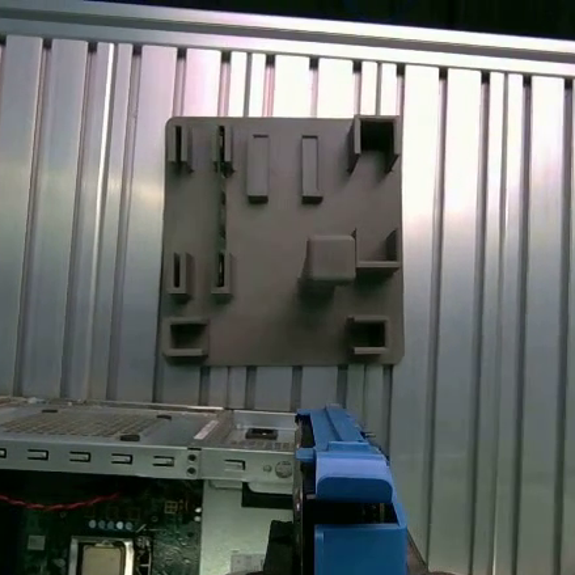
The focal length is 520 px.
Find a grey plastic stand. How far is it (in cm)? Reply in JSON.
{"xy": [284, 223], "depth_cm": 45.0}
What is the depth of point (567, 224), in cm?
47.4
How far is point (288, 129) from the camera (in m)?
0.452
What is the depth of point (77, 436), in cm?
28.7
